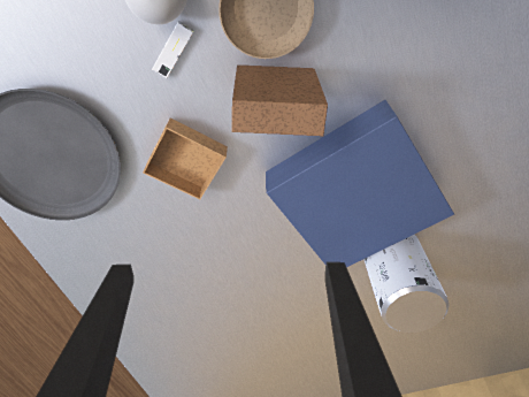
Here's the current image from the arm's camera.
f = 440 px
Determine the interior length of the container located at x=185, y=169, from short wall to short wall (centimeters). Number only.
7.0
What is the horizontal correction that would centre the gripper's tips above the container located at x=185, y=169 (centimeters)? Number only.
16.1
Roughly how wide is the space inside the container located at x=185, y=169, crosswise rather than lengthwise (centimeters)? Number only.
6.2
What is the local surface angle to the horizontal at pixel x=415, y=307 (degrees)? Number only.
0
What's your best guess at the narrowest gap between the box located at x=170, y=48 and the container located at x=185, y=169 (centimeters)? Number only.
4.7
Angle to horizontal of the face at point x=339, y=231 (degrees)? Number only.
0
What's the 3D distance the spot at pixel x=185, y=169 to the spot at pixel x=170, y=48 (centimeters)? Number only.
14.5
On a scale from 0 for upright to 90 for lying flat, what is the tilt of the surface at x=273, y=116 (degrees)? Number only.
90
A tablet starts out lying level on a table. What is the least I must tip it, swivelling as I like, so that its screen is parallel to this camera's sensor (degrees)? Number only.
33
